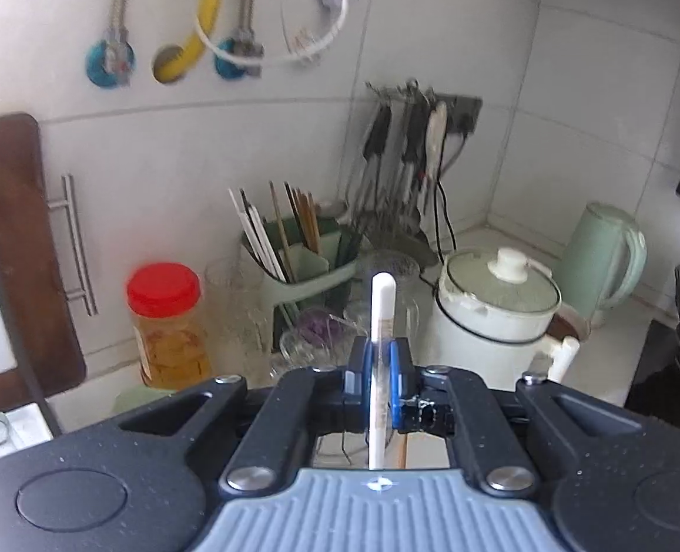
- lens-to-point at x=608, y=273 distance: 74.9 centimetres.
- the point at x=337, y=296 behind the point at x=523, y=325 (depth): 12.3 centimetres.
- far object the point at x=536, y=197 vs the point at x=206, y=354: The point at x=536, y=197.
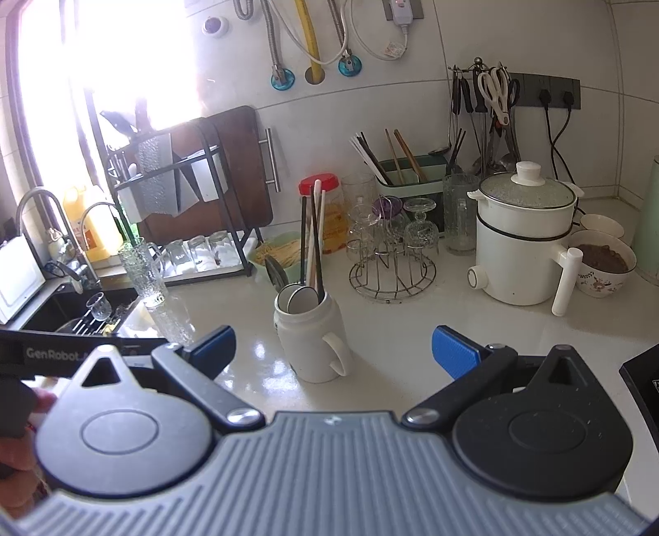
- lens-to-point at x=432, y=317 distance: 46.8 centimetres.
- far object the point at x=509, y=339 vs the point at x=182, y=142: The point at x=182, y=142.
